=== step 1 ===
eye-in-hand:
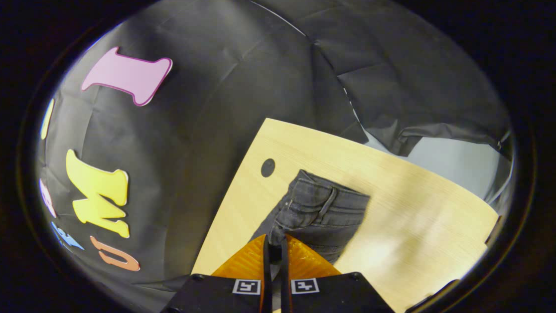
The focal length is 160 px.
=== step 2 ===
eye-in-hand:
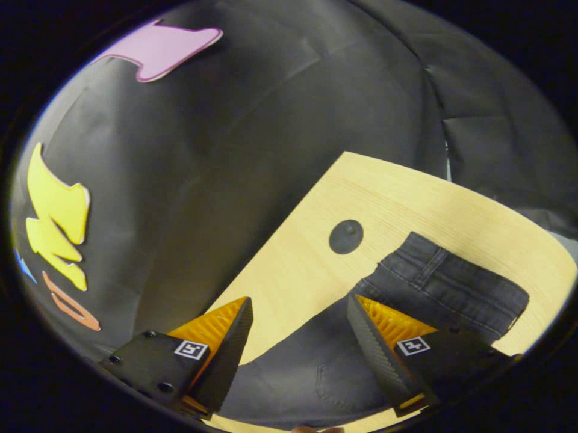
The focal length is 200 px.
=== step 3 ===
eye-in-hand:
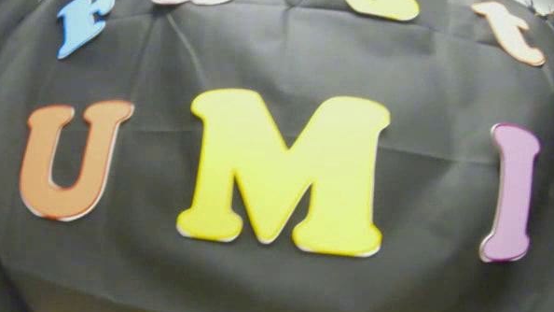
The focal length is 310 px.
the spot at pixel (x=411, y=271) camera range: 51.1 cm
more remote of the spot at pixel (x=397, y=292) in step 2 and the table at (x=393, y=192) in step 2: The table at (x=393, y=192) in step 2
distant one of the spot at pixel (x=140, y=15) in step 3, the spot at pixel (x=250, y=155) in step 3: The spot at pixel (x=140, y=15) in step 3
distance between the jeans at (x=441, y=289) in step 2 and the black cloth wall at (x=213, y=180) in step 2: 34.5 cm
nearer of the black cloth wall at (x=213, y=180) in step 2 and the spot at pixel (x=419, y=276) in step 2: The spot at pixel (x=419, y=276) in step 2
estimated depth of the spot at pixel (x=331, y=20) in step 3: 71.7 cm
